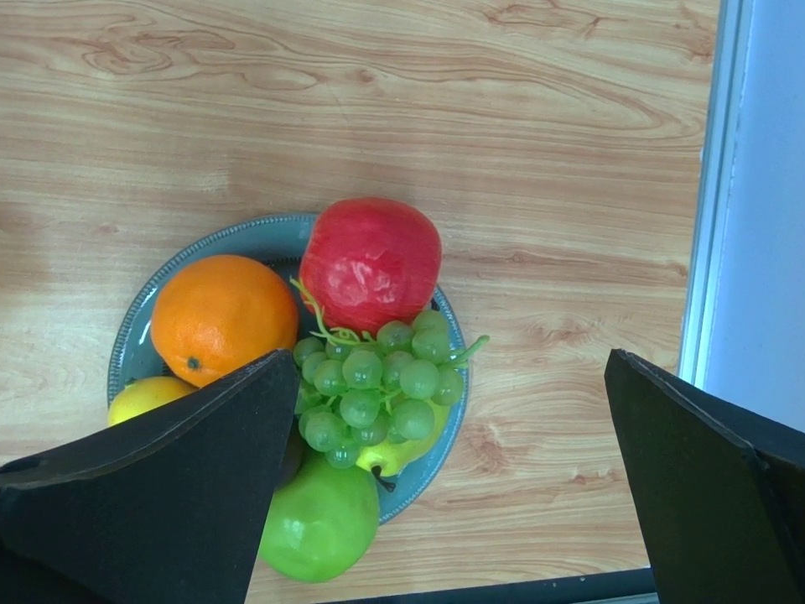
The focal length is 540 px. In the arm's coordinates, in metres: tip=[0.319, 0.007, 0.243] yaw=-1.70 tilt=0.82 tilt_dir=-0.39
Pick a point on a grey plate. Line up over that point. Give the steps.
Grey plate: pixel (132, 330)
Spot straight below the gripper: (384, 310)
Offset right in the image ≈ -0.139 m
Offset up in the image ≈ -0.015 m
Image right, in the arm's axes = (cos(yaw), sin(yaw)) = (cos(-1.70), sin(-1.70)) = (-0.129, -0.992)
Image up, in the arm's axes = (-sin(yaw), cos(yaw)) = (0.992, -0.129)
Move = offset right * image right + offset up * image up = -0.139 * (-0.129, -0.992) + (-0.015) * (0.992, -0.129) = (0.003, 0.140) m
Target = tip + move = (0.319, 0.007) + (0.003, 0.140) = (0.322, 0.147) m
Length of the move = sqrt(0.003^2 + 0.140^2) = 0.140 m
Lined up before the move (within 0.02 m)? 0.140 >= 0.02, so no
